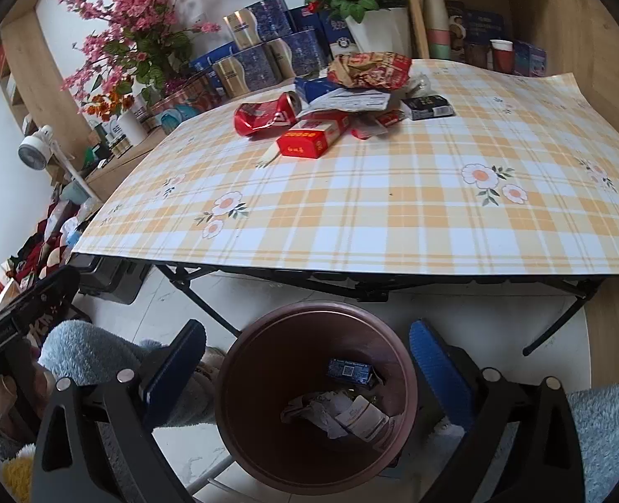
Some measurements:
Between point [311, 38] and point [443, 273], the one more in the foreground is point [443, 273].
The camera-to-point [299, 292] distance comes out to 0.772 m.
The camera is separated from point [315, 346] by 0.426 m.
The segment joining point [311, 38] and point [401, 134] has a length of 0.661 m.
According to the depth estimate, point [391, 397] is 0.411 m from the camera.
